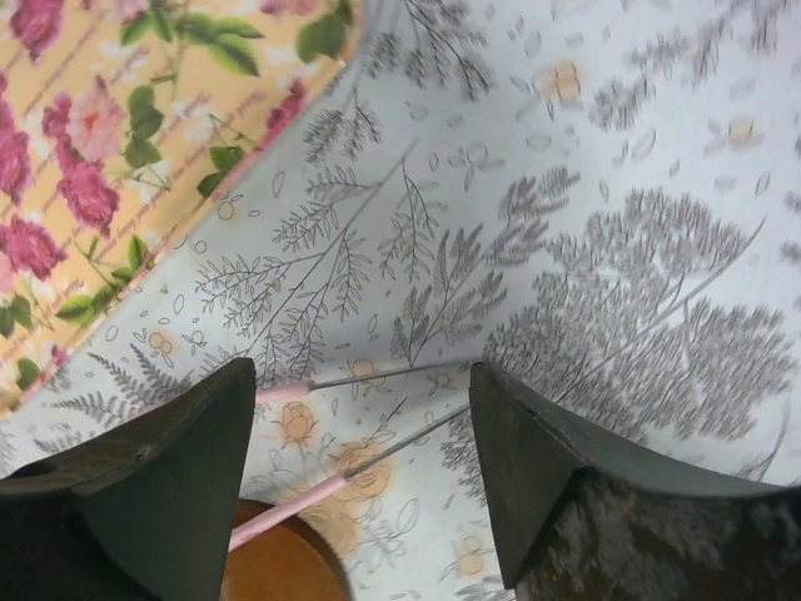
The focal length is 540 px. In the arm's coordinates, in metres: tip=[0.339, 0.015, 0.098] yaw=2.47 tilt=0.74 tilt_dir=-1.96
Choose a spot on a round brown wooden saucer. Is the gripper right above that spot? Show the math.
Round brown wooden saucer: pixel (283, 569)
Where the gripper would land: (417, 312)
Error right in the image ≈ -0.066 m
Error up in the image ≈ -0.134 m
Image right, in the arm's axes = (cos(yaw), sin(yaw)) = (cos(2.47), sin(2.47)) = (-0.783, 0.622)
Image up, in the arm's axes = (-sin(yaw), cos(yaw)) = (-0.622, -0.783)
Move = error right · image right + error up · image up = -0.066 · (-0.783, 0.622) + (-0.134) · (-0.622, -0.783) = (0.135, 0.064) m
New position = tip + move = (0.339, 0.015) + (0.135, 0.064) = (0.474, 0.079) m
Distance to move = √(0.135² + 0.064²) = 0.149 m
Lined up (within 0.02 m)? 0.149 ≥ 0.02, so no
